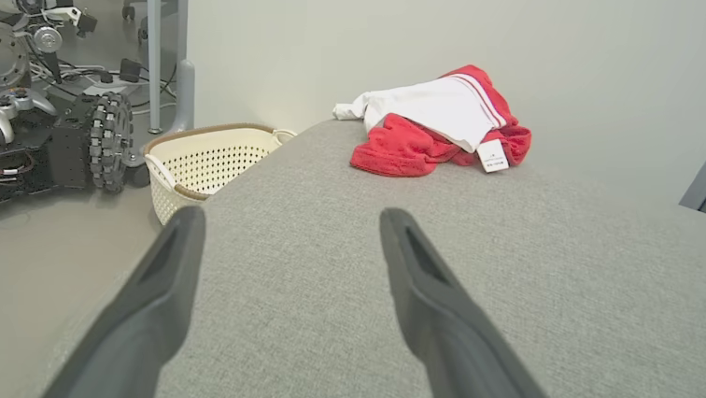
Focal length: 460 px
From the lens, point (21,120) is about 31.7 inches away.
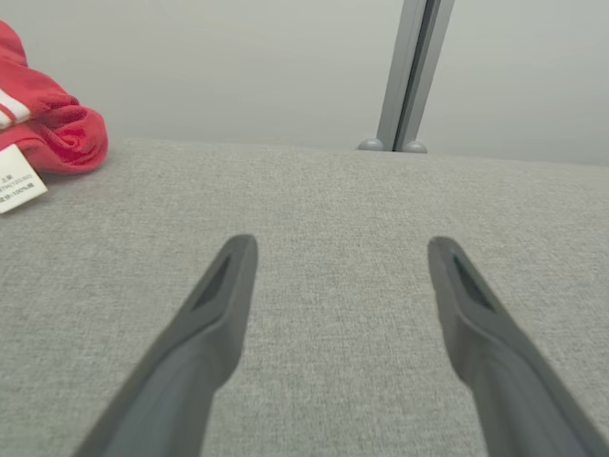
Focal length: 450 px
From the lens, point (595,176) is about 14.3 inches away.
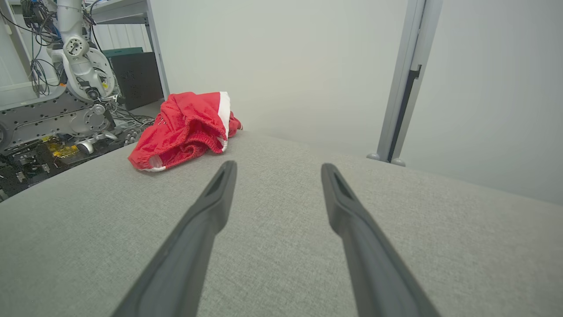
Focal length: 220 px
From the lens, point (521,140) is about 18.3 inches away.
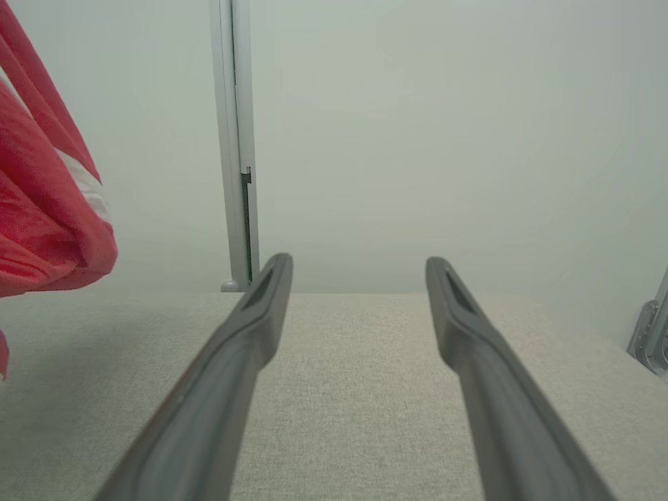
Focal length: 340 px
From the lens, point (407,255) is about 30.1 inches away.
